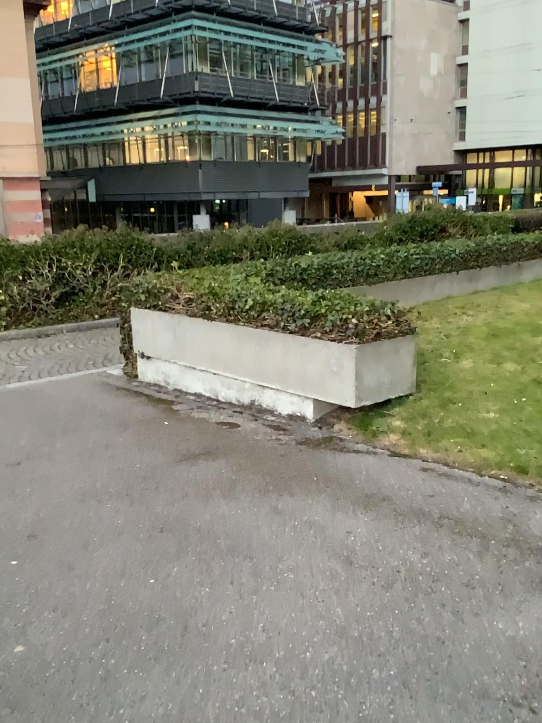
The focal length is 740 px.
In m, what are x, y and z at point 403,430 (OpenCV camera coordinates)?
(0.83, 0.44, 4.65)

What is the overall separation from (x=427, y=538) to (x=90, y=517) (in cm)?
161

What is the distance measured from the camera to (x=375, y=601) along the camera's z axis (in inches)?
107

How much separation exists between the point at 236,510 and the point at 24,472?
1452 millimetres

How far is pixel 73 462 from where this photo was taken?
14.5ft

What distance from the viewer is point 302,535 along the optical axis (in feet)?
10.8

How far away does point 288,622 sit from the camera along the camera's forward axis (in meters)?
2.61

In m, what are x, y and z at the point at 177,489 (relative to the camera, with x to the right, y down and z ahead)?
(-0.50, 0.68, 3.90)

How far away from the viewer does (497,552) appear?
3.04m

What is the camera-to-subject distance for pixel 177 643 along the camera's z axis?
251cm

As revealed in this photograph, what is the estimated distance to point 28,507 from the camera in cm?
377

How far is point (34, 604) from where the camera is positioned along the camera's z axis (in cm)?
280

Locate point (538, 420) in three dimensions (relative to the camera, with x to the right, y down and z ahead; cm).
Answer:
(162, 36, 449)

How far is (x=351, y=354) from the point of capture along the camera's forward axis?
495 cm
